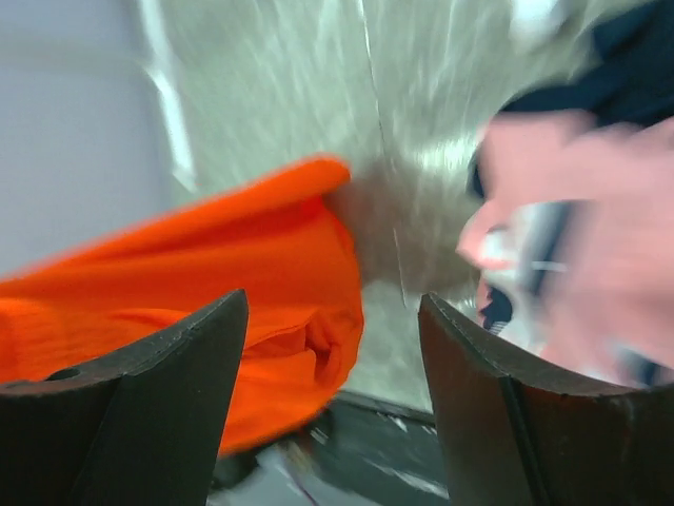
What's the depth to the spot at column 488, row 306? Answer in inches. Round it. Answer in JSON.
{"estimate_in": 12}

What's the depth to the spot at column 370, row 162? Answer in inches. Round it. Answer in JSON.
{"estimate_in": 17}

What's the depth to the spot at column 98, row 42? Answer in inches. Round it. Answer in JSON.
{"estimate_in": 29}

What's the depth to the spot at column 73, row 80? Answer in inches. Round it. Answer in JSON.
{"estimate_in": 28}

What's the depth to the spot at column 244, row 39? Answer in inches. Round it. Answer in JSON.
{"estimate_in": 22}

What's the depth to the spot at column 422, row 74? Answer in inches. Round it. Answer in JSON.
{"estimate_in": 15}

